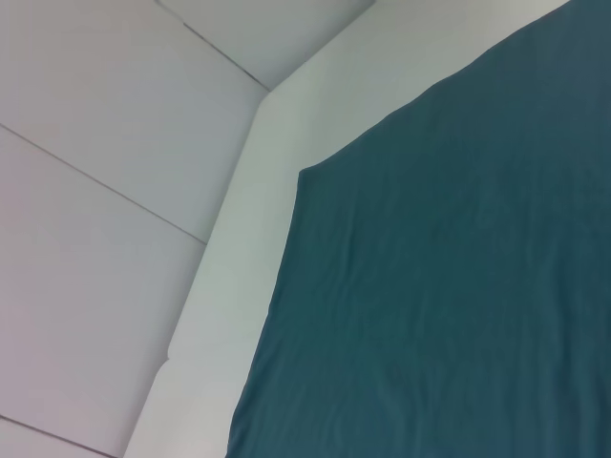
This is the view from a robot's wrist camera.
the spot at (319, 285) vs the spot at (91, 101) farther ... The spot at (91, 101).
the spot at (221, 104) vs the spot at (384, 408) farther ... The spot at (221, 104).
the spot at (76, 89) vs the spot at (415, 143) farther ... The spot at (76, 89).
